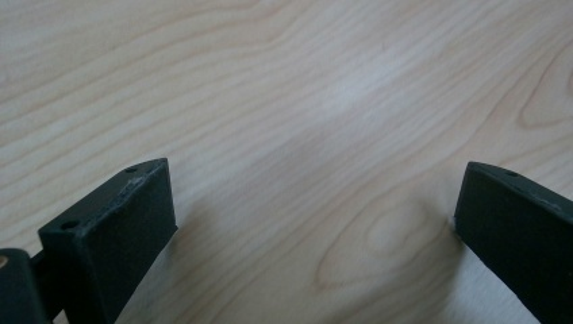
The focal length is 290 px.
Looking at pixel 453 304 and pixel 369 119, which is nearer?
pixel 453 304

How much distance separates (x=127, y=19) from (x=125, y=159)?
78mm

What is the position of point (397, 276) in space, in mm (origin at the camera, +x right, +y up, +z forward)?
(37, -37, 95)

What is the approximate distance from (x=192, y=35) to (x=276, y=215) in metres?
0.096

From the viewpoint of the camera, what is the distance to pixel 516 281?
0.070 metres

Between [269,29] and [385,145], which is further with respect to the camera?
[269,29]

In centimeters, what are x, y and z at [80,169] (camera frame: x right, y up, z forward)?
(-7.9, -0.3, 11.1)

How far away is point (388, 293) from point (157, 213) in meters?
0.074

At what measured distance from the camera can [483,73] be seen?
127 mm

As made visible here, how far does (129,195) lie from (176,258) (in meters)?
0.040

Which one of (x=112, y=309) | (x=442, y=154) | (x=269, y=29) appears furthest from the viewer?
(x=269, y=29)

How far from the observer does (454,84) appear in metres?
0.124

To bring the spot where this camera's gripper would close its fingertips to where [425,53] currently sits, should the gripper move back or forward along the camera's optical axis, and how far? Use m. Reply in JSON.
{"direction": "forward", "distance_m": 0.019}

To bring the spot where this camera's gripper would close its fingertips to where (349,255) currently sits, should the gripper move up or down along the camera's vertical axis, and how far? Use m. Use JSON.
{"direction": "down", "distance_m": 0.025}

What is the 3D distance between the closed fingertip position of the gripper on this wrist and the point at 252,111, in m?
0.037

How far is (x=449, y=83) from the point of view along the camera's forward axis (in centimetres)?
12.5

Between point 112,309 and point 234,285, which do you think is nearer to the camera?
point 112,309

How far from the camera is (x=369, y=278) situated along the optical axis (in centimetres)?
9.4

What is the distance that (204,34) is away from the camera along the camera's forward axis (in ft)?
0.455

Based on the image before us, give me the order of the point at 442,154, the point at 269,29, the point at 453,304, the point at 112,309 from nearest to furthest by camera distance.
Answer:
1. the point at 112,309
2. the point at 453,304
3. the point at 442,154
4. the point at 269,29

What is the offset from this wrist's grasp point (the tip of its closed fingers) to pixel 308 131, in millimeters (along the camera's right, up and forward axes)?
(-1, 18, 3)

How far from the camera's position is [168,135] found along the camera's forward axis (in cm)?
11.7

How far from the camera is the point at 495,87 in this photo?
0.405 feet

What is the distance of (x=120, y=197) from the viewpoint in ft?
0.213

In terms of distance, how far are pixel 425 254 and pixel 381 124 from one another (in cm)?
5.0

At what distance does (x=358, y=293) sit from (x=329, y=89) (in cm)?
7.9

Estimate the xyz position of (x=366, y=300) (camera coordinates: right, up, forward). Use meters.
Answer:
(0.026, -0.044, 0.092)
